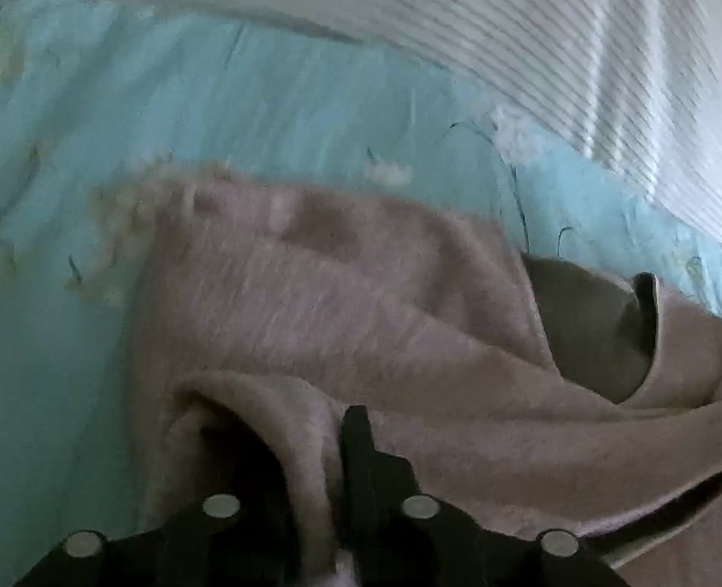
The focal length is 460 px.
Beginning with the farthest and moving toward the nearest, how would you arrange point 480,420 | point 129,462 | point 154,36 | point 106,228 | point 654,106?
1. point 654,106
2. point 154,36
3. point 480,420
4. point 106,228
5. point 129,462

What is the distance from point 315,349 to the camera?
0.525 feet

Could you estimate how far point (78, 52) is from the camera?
177 millimetres

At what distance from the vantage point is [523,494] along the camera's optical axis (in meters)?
0.151

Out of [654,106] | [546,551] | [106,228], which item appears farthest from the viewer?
[654,106]

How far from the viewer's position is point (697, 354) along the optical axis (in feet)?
0.873

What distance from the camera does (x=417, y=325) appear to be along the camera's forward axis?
0.602 feet

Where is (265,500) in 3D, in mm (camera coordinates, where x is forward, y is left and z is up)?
(81, 18, -40)

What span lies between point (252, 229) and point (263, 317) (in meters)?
0.038

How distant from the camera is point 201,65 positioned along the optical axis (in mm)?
206

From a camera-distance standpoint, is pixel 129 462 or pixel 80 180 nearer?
pixel 129 462

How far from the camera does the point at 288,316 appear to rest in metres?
0.161

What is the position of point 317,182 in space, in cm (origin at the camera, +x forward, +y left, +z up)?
(20.0, 1.9, 4.9)

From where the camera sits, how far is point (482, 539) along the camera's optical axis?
7.3 centimetres

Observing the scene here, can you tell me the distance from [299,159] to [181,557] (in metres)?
0.176

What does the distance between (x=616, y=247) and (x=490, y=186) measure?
0.430 feet

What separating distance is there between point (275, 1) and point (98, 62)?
5.09 inches

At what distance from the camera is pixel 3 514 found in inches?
3.49

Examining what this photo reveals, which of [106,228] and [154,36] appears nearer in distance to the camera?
[106,228]

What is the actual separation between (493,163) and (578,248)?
79 mm

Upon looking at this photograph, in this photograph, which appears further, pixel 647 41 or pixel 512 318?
pixel 647 41

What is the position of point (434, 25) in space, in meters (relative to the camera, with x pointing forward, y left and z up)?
(0.278, -0.055, 0.185)
